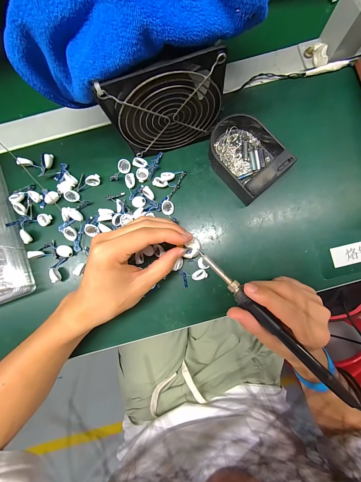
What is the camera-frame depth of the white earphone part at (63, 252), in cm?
27.5
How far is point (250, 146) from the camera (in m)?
0.248
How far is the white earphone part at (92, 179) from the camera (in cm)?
28.0
